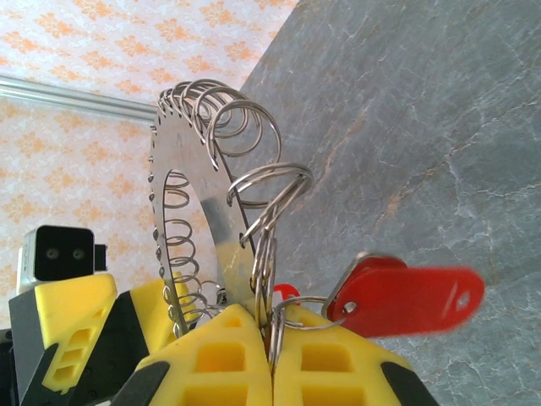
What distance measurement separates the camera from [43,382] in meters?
0.16

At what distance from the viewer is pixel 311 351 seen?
0.232 feet

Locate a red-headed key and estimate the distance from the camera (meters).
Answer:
[406, 296], 0.086 meters

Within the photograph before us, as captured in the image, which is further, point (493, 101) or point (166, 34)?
point (166, 34)

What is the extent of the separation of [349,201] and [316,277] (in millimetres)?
101

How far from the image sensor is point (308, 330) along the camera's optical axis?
7.6 cm

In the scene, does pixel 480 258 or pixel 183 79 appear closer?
pixel 480 258

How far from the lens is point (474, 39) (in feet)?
0.75

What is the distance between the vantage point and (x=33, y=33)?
58.2 centimetres

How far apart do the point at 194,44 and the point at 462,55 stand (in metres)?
0.50

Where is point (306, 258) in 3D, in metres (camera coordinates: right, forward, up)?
(0.040, 0.407, -0.072)

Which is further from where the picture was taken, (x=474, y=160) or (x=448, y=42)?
(x=448, y=42)

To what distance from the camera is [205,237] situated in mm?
824

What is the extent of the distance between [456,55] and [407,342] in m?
0.22

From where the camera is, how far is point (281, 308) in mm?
88

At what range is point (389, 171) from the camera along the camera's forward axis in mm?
292

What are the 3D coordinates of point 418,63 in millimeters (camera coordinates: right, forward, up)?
(120, 272, 114)

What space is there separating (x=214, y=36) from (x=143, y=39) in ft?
0.43
